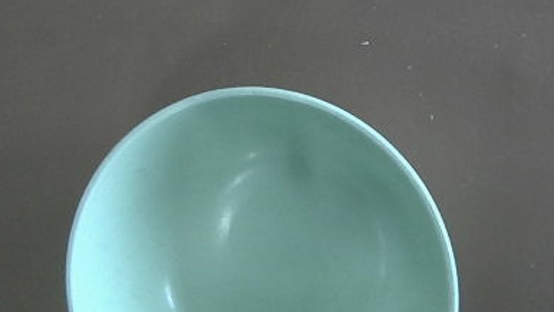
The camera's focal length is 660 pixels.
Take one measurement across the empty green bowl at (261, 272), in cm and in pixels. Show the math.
Actual span ≈ 13.4 cm
Opposite edges: (66, 272), (455, 272)
Span in the image = 455 - 66 = 389 px
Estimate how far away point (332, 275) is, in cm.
26.6
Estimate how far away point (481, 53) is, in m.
0.259
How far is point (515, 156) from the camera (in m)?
0.259
